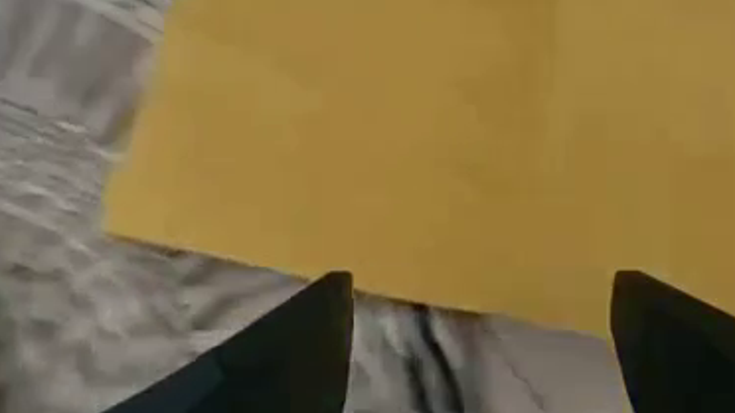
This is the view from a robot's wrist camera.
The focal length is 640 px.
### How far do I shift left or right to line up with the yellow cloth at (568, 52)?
right by 25 millimetres

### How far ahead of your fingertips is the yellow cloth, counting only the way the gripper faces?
around 62 millimetres

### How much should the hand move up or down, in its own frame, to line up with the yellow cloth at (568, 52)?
up by 31 millimetres

